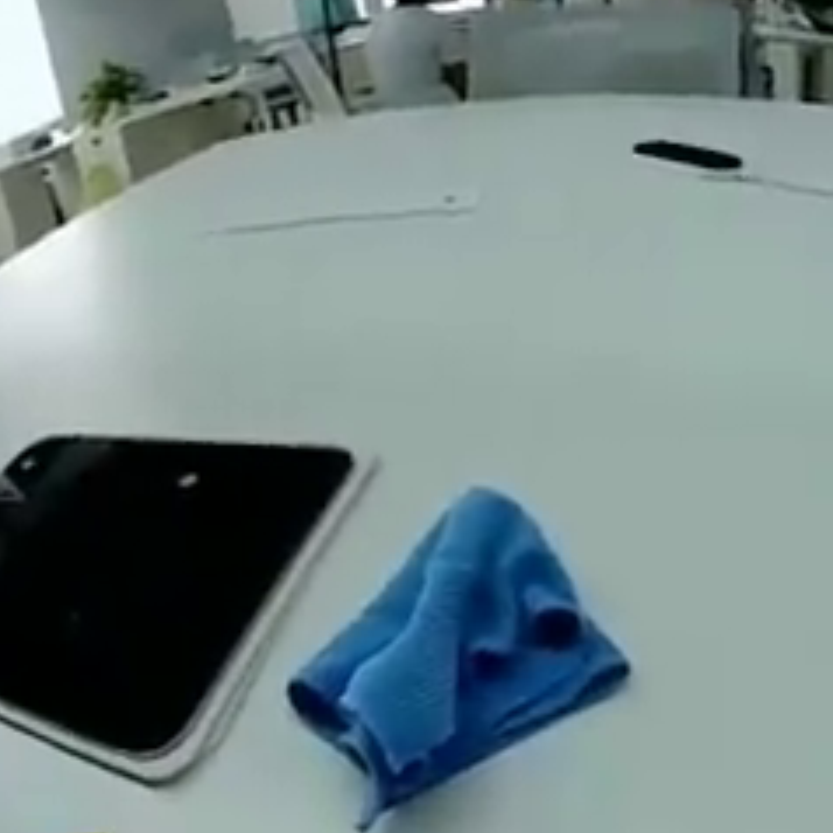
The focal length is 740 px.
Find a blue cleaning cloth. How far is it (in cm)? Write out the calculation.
Location: (477, 649)
Endpoints: (304, 724), (564, 578)
Size in pixels = √((564 − 304)² + (724 − 578)²) = 298 px
Physical size ≈ 8.9 cm
Depth = focal length × physical size / size in pixels = 740 × 8.9 / 298 = 22.1 cm
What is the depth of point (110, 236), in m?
0.700
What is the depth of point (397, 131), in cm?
86.2
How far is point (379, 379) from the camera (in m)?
0.352
